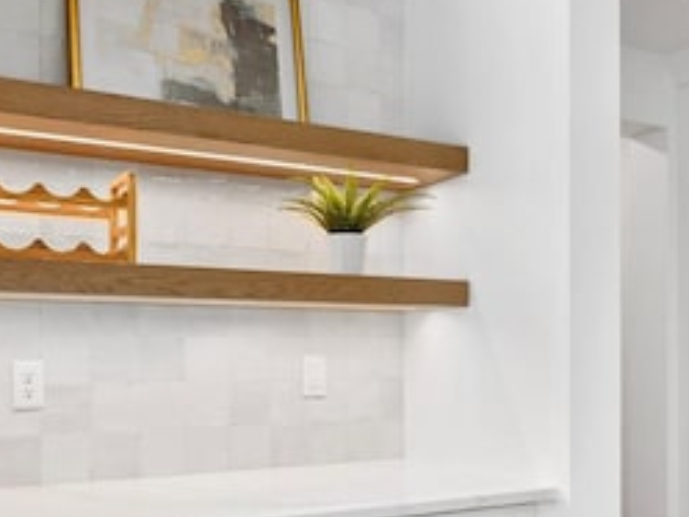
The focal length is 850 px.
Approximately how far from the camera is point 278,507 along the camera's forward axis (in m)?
1.82

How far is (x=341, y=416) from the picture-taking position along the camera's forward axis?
8.44 feet

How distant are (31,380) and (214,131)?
0.77 metres

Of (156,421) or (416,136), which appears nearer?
(156,421)

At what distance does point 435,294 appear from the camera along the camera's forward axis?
7.97 ft

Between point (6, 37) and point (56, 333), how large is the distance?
757mm

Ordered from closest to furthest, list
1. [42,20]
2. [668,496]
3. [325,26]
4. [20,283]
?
[20,283], [42,20], [325,26], [668,496]

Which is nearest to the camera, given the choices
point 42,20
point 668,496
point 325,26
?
point 42,20

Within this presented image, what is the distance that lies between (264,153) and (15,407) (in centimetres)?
91

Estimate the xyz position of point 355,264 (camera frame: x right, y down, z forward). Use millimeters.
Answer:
(23, 22, 2396)

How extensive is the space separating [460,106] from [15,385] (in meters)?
1.48

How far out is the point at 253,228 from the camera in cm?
249

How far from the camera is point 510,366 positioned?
7.62ft

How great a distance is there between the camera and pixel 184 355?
2306 mm

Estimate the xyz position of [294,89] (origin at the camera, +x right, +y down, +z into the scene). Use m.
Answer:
(-0.15, -0.48, 2.52)

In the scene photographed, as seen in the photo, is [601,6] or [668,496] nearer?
[601,6]

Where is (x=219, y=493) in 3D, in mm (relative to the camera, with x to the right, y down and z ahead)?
(-304, 568, 1996)

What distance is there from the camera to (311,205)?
243cm

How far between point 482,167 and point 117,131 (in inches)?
40.8

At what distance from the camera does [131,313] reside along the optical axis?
2239mm

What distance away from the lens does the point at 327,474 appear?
235 centimetres

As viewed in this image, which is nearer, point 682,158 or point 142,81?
point 142,81

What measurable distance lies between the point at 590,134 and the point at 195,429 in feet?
4.25
